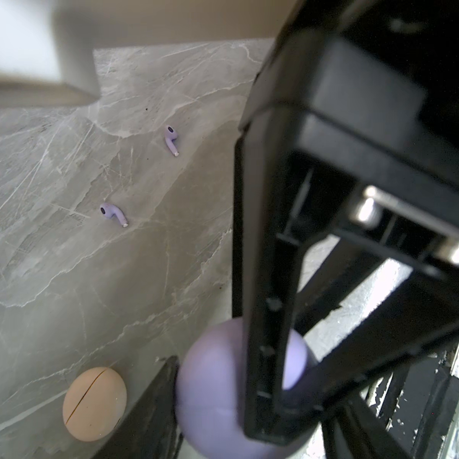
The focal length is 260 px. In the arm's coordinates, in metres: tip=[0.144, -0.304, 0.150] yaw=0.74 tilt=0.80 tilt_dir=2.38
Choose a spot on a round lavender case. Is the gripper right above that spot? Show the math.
Round lavender case: pixel (213, 381)
Where the gripper would land: (249, 373)
Error right in the image ≈ -0.009 m
Error up in the image ≈ 0.001 m
Image right, in the arm's axes = (cos(yaw), sin(yaw)) = (cos(0.74), sin(0.74)) = (0.738, 0.674)
Image up, in the arm's axes = (-sin(yaw), cos(yaw)) = (-0.674, 0.738)
Move = error right × image right + error up × image up = -0.009 × (0.738, 0.674) + 0.001 × (-0.674, 0.738) = (-0.007, -0.005) m
Goal = tip + move = (0.144, -0.304) + (-0.007, -0.005) = (0.137, -0.309) m
Length of the move = √((-0.007)² + (-0.005)²) = 0.009 m
Lined up (within 0.02 m)? 0.009 < 0.02, so yes
